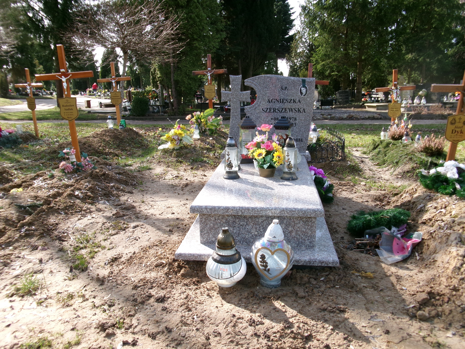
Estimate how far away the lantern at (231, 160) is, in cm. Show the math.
Edge pixels: (231, 136), (231, 179)
Actual span ≈ 33.3 cm
Apparent span = 179 - 136 = 43 px
Focal length ≈ 380 px
Depth = focal length × actual span / apparent span = 380 × 33.3 / 43 = 294.3 cm
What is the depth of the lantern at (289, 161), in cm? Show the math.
Edge pixels: (289, 136), (289, 180)
Actual span ≈ 33.1 cm
Apparent span = 180 - 136 = 44 px
Depth = focal length × actual span / apparent span = 380 × 33.1 / 44 = 285.9 cm
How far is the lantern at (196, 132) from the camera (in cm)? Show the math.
Edge pixels: (196, 124), (196, 138)
Actual span ≈ 25.2 cm
Apparent span = 138 - 124 = 14 px
Depth = focal length × actual span / apparent span = 380 × 25.2 / 14 = 684.0 cm
